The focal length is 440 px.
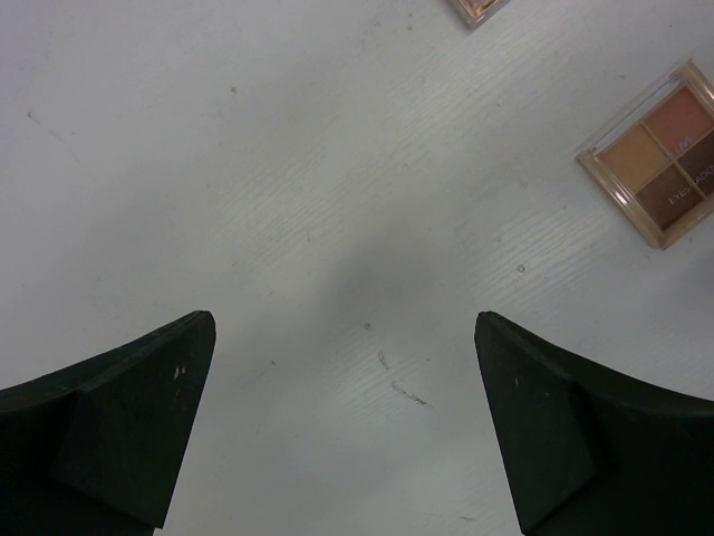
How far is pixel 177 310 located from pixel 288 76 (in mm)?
151

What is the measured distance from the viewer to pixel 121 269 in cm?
26.2

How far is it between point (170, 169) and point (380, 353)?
0.162 m

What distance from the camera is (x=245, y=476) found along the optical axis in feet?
0.903

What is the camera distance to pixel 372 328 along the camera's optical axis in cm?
25.4

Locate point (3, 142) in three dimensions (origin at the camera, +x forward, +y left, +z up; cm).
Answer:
(25.6, 21.2, 7.8)

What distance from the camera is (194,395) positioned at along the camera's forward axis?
0.134 meters

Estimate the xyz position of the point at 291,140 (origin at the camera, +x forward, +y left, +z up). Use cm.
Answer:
(24.3, 3.8, 7.4)

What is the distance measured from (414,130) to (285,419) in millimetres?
186

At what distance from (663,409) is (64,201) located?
0.993 ft

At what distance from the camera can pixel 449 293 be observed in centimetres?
24.7

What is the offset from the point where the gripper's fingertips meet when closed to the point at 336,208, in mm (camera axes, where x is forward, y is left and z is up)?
(97, 7, 53)

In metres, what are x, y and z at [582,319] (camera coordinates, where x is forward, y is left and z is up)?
(0.243, -0.125, -0.026)

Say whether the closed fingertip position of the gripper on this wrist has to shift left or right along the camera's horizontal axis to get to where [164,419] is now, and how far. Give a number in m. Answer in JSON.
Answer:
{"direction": "left", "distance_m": 0.045}

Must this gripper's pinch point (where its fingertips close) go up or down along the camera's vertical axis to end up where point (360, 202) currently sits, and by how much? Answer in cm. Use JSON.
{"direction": "up", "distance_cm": 5.6}

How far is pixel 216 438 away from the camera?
273 millimetres

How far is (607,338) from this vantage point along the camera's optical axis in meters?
0.243

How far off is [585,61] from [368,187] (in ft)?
0.425

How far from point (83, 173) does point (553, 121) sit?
269 mm

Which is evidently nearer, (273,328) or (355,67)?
(355,67)

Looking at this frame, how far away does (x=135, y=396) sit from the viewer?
0.099 meters

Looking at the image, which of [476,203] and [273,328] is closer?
[476,203]

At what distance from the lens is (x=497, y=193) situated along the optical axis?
0.238 meters

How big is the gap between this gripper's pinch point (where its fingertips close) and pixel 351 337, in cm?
10.9
